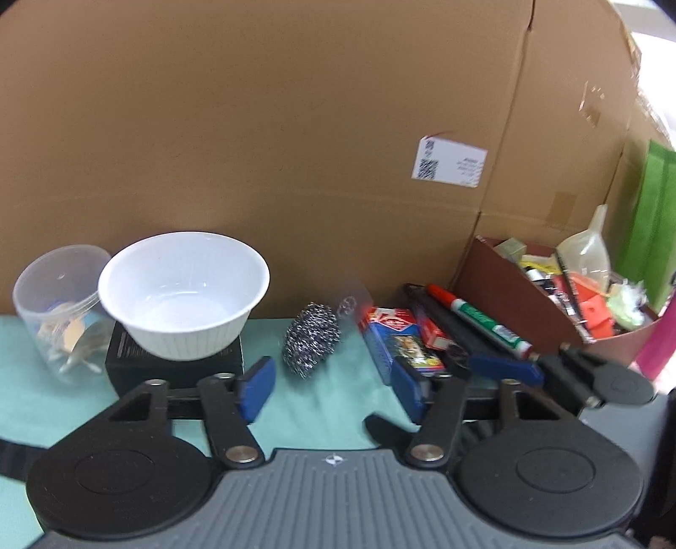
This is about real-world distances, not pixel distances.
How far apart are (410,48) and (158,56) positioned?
19.0 centimetres

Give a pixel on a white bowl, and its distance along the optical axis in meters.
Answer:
(185, 291), 0.231 meters

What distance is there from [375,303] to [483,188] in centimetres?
17.0

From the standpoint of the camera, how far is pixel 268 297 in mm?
294

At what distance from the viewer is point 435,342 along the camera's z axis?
0.891 ft

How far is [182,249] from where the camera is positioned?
0.226 metres

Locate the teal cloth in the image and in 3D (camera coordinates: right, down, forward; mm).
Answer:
(321, 417), at (-9, 96, 219)

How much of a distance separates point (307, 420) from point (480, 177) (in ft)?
0.902

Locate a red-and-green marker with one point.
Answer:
(482,320)

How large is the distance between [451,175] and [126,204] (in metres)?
0.287

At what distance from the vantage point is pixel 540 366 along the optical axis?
149 mm

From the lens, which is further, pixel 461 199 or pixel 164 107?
pixel 461 199

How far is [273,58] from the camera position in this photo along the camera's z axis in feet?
0.578

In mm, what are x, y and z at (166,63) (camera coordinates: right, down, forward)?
(-117, -157, 155)

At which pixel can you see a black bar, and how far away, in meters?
(461,334), 0.268 meters

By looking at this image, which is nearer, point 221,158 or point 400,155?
point 221,158

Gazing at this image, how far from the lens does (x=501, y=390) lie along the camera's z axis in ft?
0.277

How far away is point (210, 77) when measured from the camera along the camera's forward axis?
17.3 centimetres

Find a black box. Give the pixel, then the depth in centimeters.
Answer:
[169,365], 18.3 centimeters

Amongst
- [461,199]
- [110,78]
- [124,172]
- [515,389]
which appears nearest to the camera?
[515,389]

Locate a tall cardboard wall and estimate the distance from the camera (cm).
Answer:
(295, 148), 22.2 cm

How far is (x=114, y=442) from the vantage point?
0.176 ft

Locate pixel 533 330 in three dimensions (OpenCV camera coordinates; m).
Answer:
(0.180, 0.039, 0.240)
